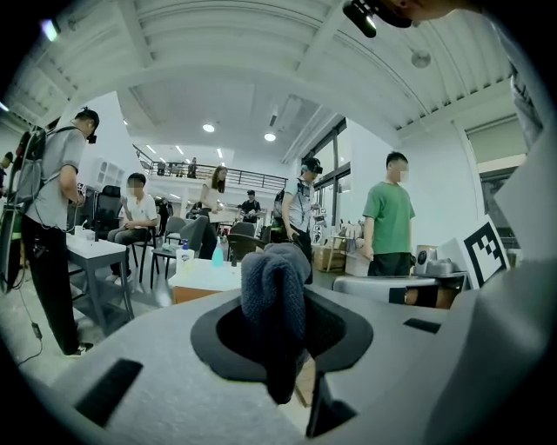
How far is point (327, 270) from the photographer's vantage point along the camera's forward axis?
2.48 meters

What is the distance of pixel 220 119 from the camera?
4.13 metres

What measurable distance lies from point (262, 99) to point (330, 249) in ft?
16.21

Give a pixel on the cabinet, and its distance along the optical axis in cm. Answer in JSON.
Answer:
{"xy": [204, 280], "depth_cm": 59.5}

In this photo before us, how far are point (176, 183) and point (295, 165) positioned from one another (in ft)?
18.42

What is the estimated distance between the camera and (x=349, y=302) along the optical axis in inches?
2.60

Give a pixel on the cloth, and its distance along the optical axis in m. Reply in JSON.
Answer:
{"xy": [273, 295], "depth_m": 0.074}

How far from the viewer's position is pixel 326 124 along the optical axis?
12.181 feet

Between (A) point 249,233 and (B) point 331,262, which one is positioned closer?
(A) point 249,233

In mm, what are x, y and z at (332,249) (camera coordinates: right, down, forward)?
(1082, 582, 2511)

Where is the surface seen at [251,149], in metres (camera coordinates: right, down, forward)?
(-1.353, -3.547, 5.983)

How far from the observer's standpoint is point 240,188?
19.647 feet

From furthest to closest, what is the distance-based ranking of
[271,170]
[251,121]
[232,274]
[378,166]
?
[271,170] > [251,121] > [378,166] > [232,274]

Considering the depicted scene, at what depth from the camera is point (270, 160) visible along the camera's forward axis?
20.683 ft

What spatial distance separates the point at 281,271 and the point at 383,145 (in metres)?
3.18

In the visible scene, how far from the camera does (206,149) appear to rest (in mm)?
5299

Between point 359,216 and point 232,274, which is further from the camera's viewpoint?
point 359,216

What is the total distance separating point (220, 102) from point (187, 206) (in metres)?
4.36

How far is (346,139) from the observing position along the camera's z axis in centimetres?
335.0
